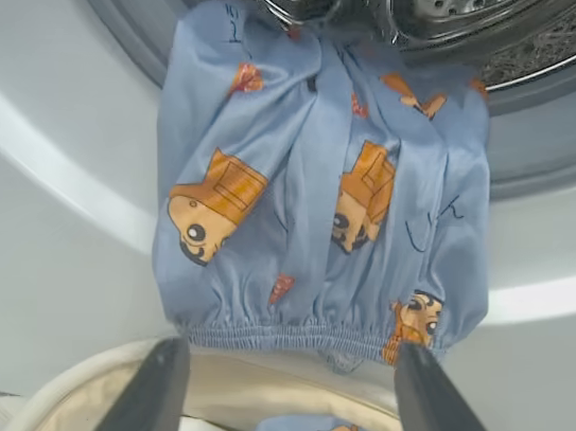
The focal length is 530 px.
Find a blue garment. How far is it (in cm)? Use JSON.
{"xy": [315, 258], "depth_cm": 25.6}
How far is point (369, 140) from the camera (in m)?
0.25
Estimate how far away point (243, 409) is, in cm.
35.1
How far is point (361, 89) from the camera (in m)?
0.26
